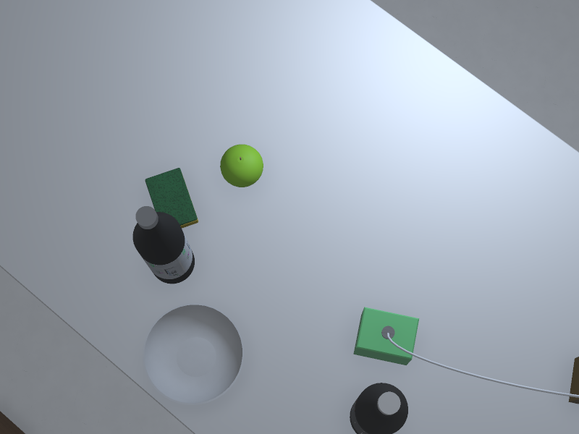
If you measured straight from the bottle located at (379, 410) to the sponge located at (172, 197) with a ruler, what would you get? 56 cm
If you measured straight from pixel (72, 325) to pixel (252, 155) with a ruler, what would you get? 42 cm
If you measured straight from pixel (243, 374) to pixel (76, 78) with a ruler, what would you get? 62 cm
If you measured straight from pixel (166, 322) to pixel (60, 121) with a ruler, what would you get? 42 cm
